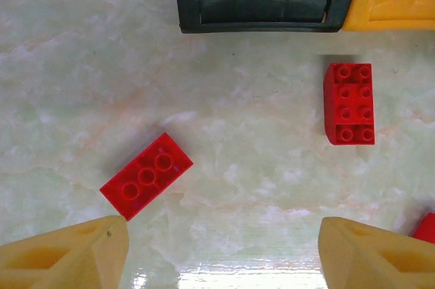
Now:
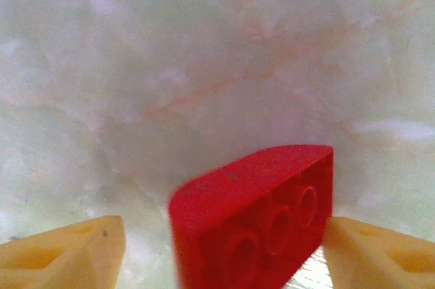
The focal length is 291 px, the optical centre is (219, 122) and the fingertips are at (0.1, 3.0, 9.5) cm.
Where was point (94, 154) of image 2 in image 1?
[60, 179]
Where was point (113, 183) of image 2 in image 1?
[73, 189]
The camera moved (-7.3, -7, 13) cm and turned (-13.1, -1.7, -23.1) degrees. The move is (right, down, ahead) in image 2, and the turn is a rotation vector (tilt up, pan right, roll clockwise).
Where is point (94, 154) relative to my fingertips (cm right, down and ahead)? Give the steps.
In image 1: (60, 179)
Lens distortion: small
With the camera's turn undone = (60, 179) rotated by (13.1, 1.7, 23.1) degrees = (74, 49)
Parallax in y = 49 - 154 = -105 px
Pixels from centre = 49 - 122 = -73 px
Depth = (focal length × move down - pixels from centre × move ahead) / parallax = (291 × (-7) - (-73) × 13) / (-105) = (-2037 - (-949)) / (-105) = -1088 / (-105) = 10.4 cm
Right of the camera = (x - centre x) × depth / focal length = (94 - 219) × 10.4 / 291 = -4.5 cm
Down from the camera = (y - centre y) × depth / focal length = (154 - 122) × 10.4 / 291 = 1.1 cm
From the fingertips = (right, down, depth) - fingertips = (-4.5, 1.1, 10.4) - (0.1, 3.0, 9.5) = (-4.6, -1.9, 0.9) cm
Between the fingers? no
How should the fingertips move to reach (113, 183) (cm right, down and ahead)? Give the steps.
In image 1: (73, 189)
Lens distortion: small
With the camera's turn undone = (73, 189) rotated by (13.1, 1.7, 23.1) degrees = (83, 63)
Parallax in y = 63 - 183 = -120 px
Pixels from centre = 63 - 122 = -59 px
Depth = (focal length × move down - pixels from centre × move ahead) / parallax = (291 × (-7) - (-59) × 13) / (-120) = (-2037 - (-767)) / (-120) = -1270 / (-120) = 10.6 cm
Right of the camera = (x - centre x) × depth / focal length = (113 - 219) × 10.6 / 291 = -3.9 cm
Down from the camera = (y - centre y) × depth / focal length = (183 - 122) × 10.6 / 291 = 2.2 cm
From the fingertips = (right, down, depth) - fingertips = (-3.9, 2.2, 10.6) - (0.1, 3.0, 9.5) = (-4.0, -0.8, 1.1) cm
Between the fingers? maybe
